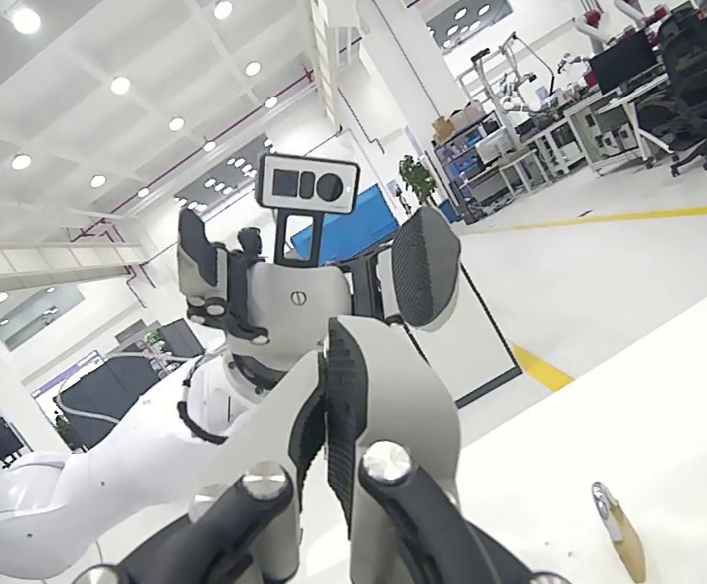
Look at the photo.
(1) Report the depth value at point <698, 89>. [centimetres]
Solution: 355.8
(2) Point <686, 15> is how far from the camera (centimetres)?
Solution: 357.7
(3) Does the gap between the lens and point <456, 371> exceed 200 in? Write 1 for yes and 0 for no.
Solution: 0
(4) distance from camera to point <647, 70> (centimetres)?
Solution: 392.9
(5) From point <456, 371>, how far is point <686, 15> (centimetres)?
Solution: 314.4
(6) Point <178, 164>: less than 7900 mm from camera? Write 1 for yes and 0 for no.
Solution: 1
